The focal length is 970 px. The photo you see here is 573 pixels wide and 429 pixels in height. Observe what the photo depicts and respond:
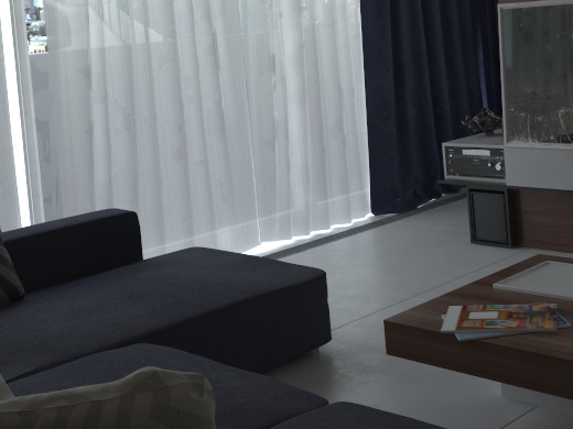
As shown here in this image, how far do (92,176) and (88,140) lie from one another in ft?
0.55

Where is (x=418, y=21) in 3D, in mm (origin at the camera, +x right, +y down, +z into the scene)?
(815, -1190, 5925)

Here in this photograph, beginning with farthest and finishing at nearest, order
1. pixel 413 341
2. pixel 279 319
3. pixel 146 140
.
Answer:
pixel 146 140, pixel 279 319, pixel 413 341

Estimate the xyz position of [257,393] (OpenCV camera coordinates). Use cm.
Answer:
(-7, 43, 252)

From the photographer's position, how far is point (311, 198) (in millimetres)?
5548

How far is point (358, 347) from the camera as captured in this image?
3687mm

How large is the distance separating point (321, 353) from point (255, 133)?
1831 mm

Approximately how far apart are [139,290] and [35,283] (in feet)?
1.71

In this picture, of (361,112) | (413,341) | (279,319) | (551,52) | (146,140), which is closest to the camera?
(413,341)

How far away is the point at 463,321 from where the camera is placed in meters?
2.72

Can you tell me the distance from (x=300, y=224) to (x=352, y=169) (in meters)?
0.51

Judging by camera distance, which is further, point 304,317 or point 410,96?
point 410,96

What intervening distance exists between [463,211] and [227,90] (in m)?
1.64

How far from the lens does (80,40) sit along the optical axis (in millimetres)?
4420

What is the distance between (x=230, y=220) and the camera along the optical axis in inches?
202

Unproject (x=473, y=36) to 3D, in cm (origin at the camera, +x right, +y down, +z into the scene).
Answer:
(124, -117, 635)

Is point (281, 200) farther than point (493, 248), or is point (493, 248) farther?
point (281, 200)

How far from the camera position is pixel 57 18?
4369 mm

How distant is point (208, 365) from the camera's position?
9.09ft

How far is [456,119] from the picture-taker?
6.33 m

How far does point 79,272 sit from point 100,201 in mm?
798

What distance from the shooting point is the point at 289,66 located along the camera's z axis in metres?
5.35
